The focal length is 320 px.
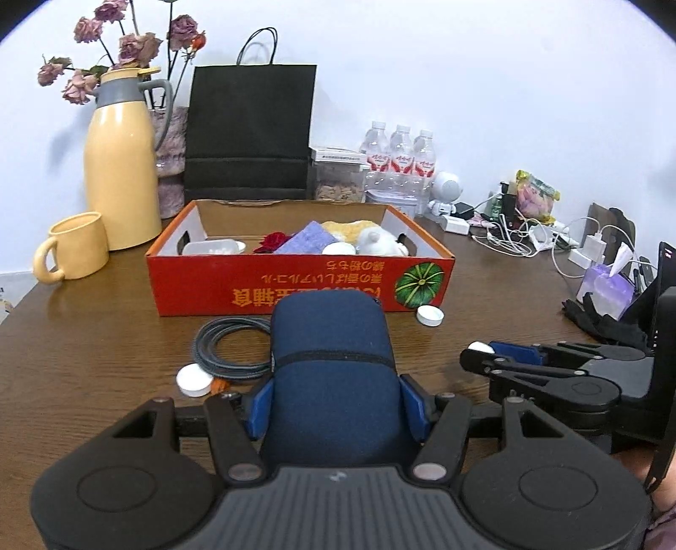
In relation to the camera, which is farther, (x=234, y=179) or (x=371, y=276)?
(x=234, y=179)

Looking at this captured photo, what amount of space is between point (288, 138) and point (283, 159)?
0.043 m

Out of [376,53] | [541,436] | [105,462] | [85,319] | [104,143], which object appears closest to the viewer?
[105,462]

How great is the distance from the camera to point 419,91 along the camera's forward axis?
0.621 m

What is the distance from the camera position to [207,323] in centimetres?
27.1

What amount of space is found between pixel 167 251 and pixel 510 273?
0.551 metres

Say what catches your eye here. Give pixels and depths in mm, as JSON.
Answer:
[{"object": "navy pouch", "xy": [334, 372], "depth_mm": 131}, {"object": "red cardboard box", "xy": [296, 279], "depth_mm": 304}]

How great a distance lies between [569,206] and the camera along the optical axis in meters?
0.870

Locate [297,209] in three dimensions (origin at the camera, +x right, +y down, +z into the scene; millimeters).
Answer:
(-65, -155, 487)

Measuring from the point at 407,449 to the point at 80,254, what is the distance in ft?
1.537

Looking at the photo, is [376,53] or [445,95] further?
[445,95]

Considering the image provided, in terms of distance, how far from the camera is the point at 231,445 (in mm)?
69

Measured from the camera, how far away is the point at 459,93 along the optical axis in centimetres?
63.2

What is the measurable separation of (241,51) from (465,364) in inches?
28.47

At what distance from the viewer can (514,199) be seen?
2.510 feet

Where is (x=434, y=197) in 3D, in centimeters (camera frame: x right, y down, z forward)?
(24.7, -27.8, 74.5)

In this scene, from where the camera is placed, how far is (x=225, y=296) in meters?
0.298

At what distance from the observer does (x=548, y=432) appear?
0.229 feet
